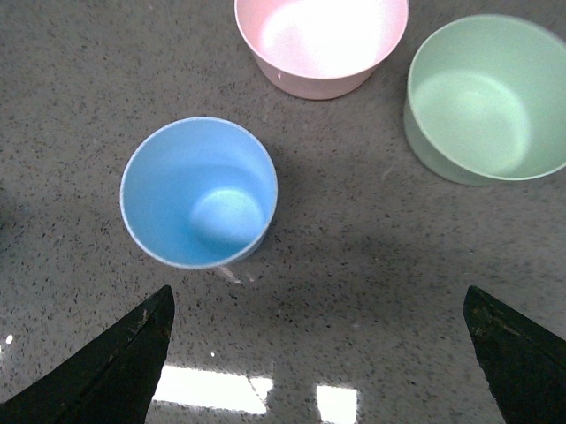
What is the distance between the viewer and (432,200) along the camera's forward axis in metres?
0.249

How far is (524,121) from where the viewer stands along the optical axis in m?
0.253

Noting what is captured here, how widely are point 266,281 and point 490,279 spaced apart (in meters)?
0.151

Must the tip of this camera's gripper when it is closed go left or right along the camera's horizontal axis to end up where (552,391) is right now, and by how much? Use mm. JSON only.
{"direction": "right", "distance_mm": 47}

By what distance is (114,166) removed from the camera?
0.258 meters

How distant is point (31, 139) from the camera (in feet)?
0.865

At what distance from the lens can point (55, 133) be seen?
10.41 inches

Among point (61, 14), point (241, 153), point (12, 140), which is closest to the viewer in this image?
point (241, 153)

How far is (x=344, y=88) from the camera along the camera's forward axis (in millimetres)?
248

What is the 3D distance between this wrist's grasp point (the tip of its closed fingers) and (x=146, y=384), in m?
0.047

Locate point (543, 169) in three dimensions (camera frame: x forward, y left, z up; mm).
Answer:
(216, -161, 29)

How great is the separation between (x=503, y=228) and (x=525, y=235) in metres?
0.016

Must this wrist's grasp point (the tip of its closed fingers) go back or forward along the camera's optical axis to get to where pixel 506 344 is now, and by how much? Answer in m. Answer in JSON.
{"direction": "back", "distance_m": 0.017}

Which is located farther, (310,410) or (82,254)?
(82,254)

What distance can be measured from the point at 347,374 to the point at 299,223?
10.3 cm

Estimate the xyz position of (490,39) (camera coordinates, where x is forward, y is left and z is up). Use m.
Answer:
(0.242, -0.143, 0.123)

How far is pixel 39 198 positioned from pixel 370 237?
0.780 feet

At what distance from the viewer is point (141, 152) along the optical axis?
0.173 meters

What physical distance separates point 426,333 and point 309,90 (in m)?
0.182

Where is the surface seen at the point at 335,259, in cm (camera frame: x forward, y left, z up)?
(24.0, -3.5, -2.9)

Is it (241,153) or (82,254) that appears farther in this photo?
(82,254)

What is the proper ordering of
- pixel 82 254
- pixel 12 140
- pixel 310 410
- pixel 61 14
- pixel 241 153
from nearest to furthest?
pixel 241 153 → pixel 310 410 → pixel 82 254 → pixel 12 140 → pixel 61 14

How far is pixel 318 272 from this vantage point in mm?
238

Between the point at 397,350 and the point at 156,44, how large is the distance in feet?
0.960

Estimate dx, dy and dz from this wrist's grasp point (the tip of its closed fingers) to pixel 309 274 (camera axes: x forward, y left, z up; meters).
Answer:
(0.137, -0.010, -0.017)

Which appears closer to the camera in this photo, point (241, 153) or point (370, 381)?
point (241, 153)

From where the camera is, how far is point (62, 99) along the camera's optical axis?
27.2cm
